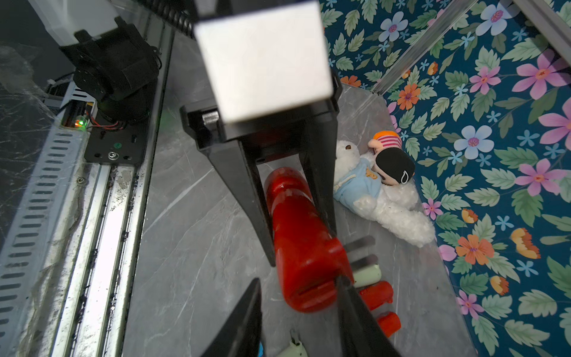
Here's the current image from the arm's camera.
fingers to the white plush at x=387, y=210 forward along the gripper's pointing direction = 28 centimetres.
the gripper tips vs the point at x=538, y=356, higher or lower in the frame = Higher.
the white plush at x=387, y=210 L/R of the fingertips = Right.
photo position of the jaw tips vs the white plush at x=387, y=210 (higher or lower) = Lower.
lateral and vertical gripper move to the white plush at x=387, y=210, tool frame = Right: 19 centimetres, then down: 16 centimetres.
